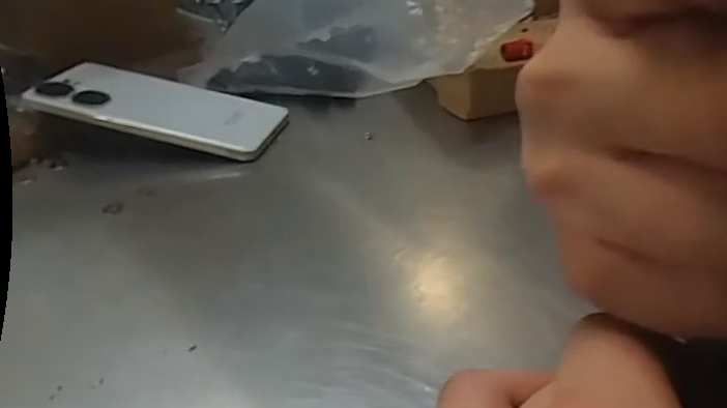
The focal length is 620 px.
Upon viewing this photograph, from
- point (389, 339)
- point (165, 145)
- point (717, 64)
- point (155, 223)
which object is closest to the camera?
point (717, 64)

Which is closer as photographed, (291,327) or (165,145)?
(165,145)

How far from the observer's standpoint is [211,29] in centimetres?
57.6

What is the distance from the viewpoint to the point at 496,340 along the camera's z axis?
0.596m

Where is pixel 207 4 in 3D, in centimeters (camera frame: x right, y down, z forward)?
(-15.7, -20.1, 62.1)

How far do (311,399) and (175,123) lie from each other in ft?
1.071

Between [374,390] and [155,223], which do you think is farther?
[374,390]

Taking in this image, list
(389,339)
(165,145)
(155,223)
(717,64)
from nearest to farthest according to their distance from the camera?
(717,64), (165,145), (155,223), (389,339)

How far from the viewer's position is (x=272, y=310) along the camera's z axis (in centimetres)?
59.4

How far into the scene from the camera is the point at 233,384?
1.951ft

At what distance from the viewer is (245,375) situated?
1.952 feet

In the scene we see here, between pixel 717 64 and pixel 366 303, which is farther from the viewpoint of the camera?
pixel 366 303

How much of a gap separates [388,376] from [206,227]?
230 millimetres

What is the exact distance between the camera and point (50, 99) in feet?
1.314

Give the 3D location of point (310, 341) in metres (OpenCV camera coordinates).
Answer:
(-0.052, 0.135, 0.604)

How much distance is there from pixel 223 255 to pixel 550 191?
1.549 feet

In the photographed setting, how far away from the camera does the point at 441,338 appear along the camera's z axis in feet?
1.965

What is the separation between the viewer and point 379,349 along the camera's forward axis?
1.989ft

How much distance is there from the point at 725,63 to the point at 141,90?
405 millimetres

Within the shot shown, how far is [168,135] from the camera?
1.279 feet

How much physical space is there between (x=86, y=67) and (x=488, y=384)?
39.3 cm

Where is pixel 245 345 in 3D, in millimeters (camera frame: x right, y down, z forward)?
(-114, 137, 595)

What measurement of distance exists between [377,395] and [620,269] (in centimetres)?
51.4
